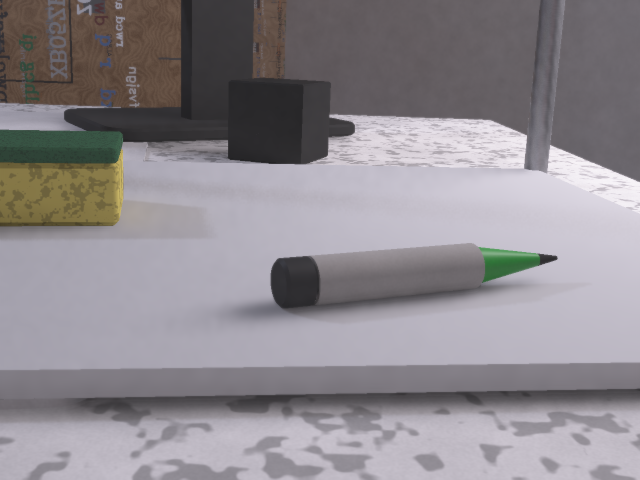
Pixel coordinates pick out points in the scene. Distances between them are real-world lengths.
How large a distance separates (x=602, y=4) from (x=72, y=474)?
12.251 feet

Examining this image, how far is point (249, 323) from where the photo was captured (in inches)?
8.90

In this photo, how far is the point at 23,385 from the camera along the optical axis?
191 mm

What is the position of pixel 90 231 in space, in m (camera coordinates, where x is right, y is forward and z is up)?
(-0.087, 0.320, 0.003)

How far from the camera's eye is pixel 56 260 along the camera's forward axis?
27.9cm

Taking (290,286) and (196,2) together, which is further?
(196,2)

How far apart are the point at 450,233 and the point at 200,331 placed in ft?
0.492

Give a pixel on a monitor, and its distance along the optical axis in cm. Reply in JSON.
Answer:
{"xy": [203, 80], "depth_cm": 69.3}

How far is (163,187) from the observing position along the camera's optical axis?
1.357 feet

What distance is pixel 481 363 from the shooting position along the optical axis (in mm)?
205

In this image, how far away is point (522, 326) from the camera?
0.232m

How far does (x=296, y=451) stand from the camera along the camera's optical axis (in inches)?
6.99

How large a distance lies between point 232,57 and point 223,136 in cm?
8.6

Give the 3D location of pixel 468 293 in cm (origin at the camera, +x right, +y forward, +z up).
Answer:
(4.6, 26.1, -1.7)

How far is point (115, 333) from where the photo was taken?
215 millimetres

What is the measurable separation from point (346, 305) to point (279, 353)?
4.3 centimetres

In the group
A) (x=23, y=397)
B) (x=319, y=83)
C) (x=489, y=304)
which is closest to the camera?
(x=23, y=397)

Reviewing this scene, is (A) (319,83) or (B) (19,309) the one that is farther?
(A) (319,83)
